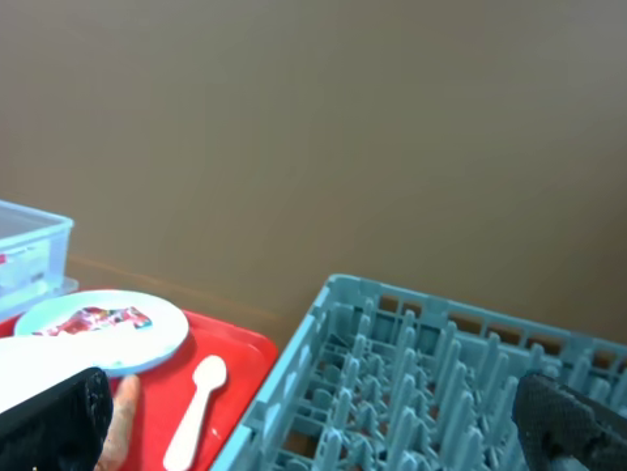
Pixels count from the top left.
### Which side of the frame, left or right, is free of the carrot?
right

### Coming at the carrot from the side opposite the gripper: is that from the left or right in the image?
left

